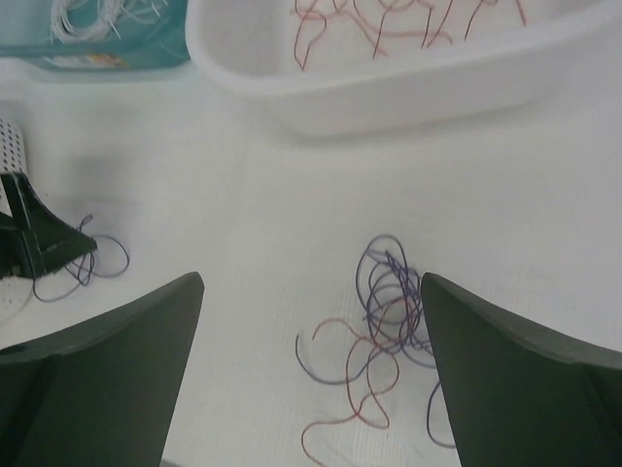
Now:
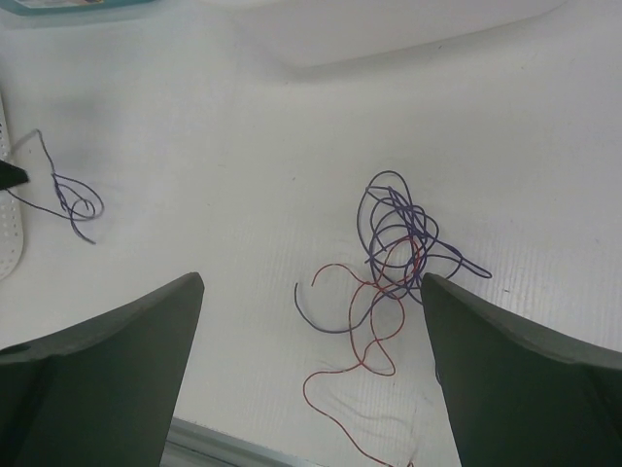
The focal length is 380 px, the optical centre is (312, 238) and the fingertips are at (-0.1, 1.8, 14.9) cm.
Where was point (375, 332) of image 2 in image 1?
[370, 385]
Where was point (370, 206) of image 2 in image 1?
[368, 267]
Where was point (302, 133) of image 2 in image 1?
[307, 196]
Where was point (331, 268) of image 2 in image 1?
[331, 322]
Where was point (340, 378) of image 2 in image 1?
[337, 429]
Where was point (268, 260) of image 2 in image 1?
[272, 312]
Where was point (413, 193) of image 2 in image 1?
[408, 256]
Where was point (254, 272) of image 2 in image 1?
[257, 324]
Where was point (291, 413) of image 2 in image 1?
[287, 461]
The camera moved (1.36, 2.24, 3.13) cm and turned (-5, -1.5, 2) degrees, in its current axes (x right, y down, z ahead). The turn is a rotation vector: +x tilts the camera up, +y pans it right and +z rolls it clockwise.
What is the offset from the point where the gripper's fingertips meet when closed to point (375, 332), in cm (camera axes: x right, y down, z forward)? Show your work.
Match in image 1: (370, 385)
Lens distortion: small, but there's too little parallax to triangulate reliably
Depth ~ 33.8 cm
Right of the camera = (x - centre x) * depth / focal length = (375 - 312) * 33.8 / 380 = 5.6 cm
Down from the camera = (y - centre y) * depth / focal length = (332 - 238) * 33.8 / 380 = 8.4 cm
From the fingertips = (right, down, depth) - fingertips = (5.6, 8.4, 33.8) - (-0.1, 1.8, 14.9) = (5.7, 6.6, 18.9) cm
Would closing now pinch that exact spot? no
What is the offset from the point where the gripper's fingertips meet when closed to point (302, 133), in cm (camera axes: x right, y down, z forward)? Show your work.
Match in image 1: (307, 196)
Lens distortion: small
With the camera's turn undone = (307, 196) rotated by (5, 1.5, -2) degrees = (315, 162)
Disparity in y = 162 - 133 = 29 px
Pixels from centre = 162 - 238 = -76 px
Depth = (focal length * move down - pixels from centre * move ahead) / disparity = (380 * 2.24 - (-76) * 3.13) / 29 = (851.2 - (-237.88)) / 29 = 1089.08 / 29 = 37.6 cm
Right of the camera = (x - centre x) * depth / focal length = (302 - 312) * 37.6 / 380 = -1.0 cm
Down from the camera = (y - centre y) * depth / focal length = (133 - 238) * 37.6 / 380 = -10.4 cm
From the fingertips = (right, down, depth) - fingertips = (-1.0, -10.4, 37.6) - (-0.1, 1.8, 14.9) = (-0.9, -12.2, 22.7) cm
Would closing now pinch that exact spot? no
